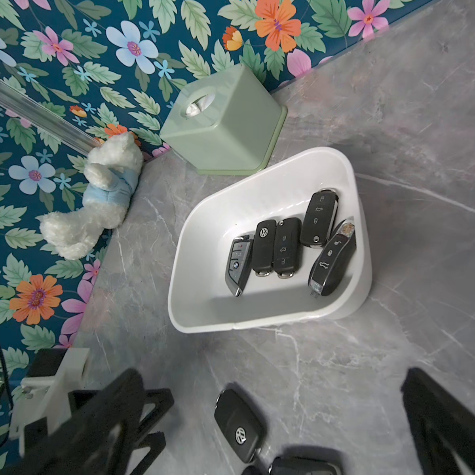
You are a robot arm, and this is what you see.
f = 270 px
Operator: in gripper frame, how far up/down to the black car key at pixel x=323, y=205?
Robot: It's 2.1 cm down in the gripper's frame.
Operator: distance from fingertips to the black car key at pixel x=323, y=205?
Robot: Around 22.8 cm, I'd say.
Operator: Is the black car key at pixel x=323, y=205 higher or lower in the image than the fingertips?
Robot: In the image, the black car key at pixel x=323, y=205 appears higher than the fingertips.
